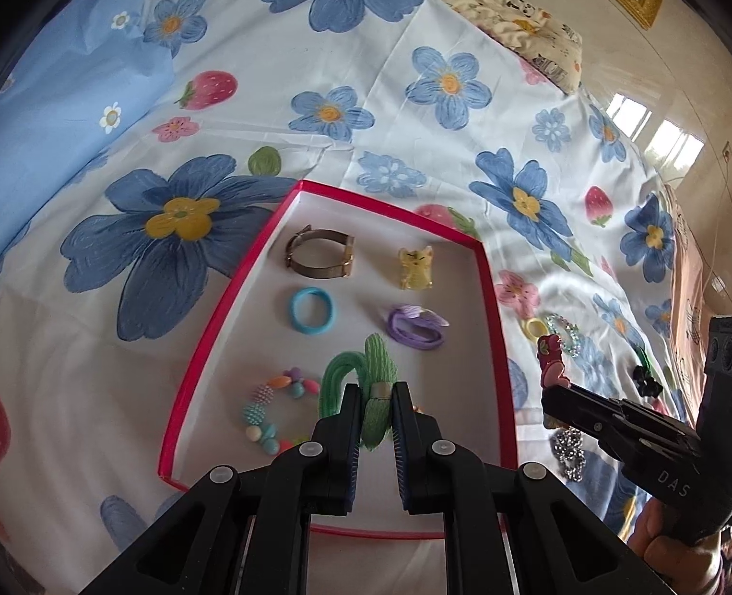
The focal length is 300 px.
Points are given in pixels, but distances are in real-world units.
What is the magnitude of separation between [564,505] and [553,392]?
0.12 meters

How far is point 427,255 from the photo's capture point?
0.861 ft

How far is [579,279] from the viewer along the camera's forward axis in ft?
1.44

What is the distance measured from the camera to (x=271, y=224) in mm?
237

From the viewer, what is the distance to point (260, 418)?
15.7cm

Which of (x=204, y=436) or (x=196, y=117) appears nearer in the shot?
(x=204, y=436)

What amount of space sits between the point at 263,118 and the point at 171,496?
0.51m

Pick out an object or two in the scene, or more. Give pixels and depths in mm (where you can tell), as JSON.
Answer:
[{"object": "fuzzy green hair tie", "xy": [378, 367]}, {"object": "red-rimmed tray", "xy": [491, 295], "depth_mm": 265}]

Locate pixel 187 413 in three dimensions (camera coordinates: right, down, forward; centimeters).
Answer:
(-10.2, 6.3, 13.6)

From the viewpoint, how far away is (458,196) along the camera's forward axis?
45.6 cm

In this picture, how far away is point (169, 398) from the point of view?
156 millimetres

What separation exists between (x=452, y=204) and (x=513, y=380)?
0.30 meters

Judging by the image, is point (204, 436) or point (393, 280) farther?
point (393, 280)

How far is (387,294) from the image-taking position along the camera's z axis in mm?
257

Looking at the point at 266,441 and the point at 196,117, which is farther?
the point at 196,117

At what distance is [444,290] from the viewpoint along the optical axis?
0.923 feet

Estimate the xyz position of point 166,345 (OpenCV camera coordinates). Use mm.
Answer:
(-146, 32, 179)

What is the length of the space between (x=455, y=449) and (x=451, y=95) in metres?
0.57
